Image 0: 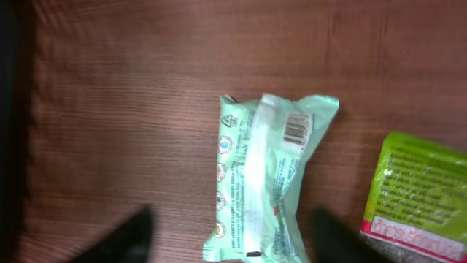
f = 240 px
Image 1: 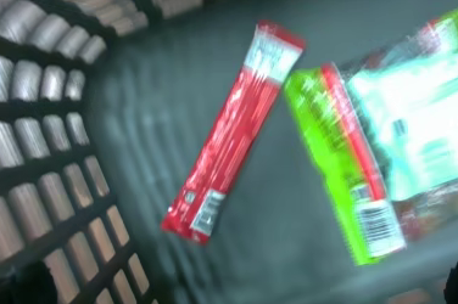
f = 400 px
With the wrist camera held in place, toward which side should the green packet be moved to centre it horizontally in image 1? left
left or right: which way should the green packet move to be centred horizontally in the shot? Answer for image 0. left
